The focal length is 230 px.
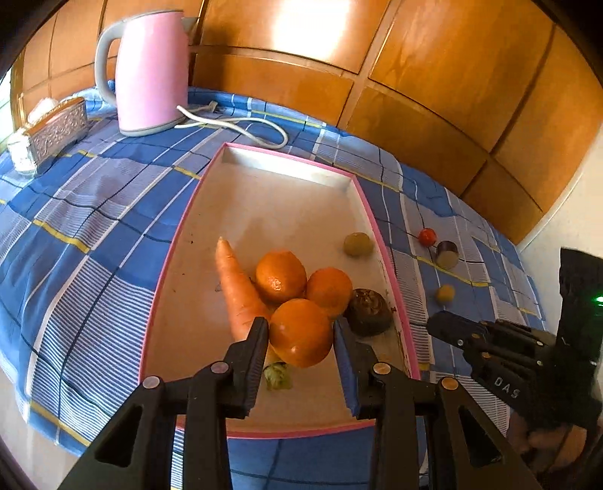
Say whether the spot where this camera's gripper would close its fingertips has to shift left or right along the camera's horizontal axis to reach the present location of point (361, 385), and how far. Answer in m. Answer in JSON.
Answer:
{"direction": "right", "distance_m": 0.022}

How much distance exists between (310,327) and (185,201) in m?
0.200

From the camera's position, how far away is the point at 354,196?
0.293m

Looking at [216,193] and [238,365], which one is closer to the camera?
[238,365]

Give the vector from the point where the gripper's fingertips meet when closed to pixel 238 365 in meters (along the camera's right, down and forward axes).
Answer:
(-0.023, 0.004, -0.051)

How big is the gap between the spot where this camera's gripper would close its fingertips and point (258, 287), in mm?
49

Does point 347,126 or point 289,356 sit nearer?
point 289,356

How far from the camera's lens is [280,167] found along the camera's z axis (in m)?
0.292

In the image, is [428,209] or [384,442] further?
[428,209]

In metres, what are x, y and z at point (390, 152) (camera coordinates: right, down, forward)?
(0.216, -0.262, 0.476)

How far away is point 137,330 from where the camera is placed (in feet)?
0.447

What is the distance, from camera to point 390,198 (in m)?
0.364

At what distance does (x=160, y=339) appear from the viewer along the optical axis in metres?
0.128

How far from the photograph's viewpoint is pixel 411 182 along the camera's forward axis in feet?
1.321

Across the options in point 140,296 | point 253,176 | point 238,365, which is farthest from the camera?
point 253,176

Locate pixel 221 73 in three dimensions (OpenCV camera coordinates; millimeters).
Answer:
(-176, -425, 368)

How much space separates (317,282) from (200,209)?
0.438 feet

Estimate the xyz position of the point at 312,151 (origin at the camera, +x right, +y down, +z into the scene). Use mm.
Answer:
(24, -196, 375)

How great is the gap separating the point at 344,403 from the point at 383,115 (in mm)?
528

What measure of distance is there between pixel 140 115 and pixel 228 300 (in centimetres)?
37.3

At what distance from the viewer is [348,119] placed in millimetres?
445

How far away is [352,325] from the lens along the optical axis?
17.5cm

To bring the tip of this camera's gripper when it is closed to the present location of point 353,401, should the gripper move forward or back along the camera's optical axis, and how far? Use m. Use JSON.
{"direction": "back", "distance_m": 0.063}

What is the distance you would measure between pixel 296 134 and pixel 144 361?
17.07 inches

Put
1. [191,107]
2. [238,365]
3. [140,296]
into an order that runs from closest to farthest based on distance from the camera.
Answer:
1. [238,365]
2. [140,296]
3. [191,107]

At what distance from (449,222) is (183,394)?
47.8 cm

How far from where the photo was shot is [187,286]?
16.5 cm
